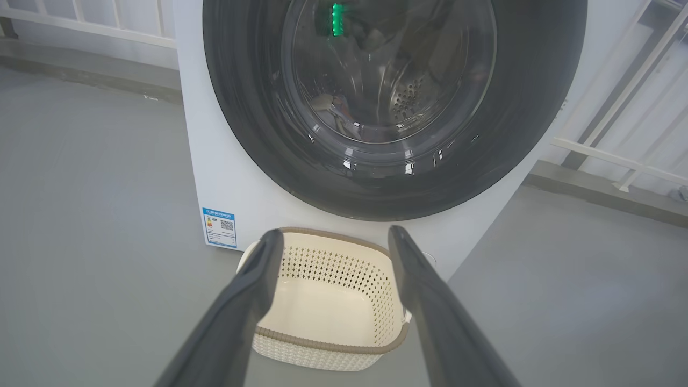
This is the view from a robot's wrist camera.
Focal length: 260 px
Looking at this photo, is the point at column 611, row 110 farther from the camera than the point at column 124, row 226? yes
Please tell me whether the point at column 411, row 201 or the point at column 616, row 147 is farther from the camera. Tell me briefly. The point at column 616, row 147, I'd say.
Compute the depth of the point at column 115, row 370 in camera coordinates. Tell me briefly. Depth: 14.6 in.
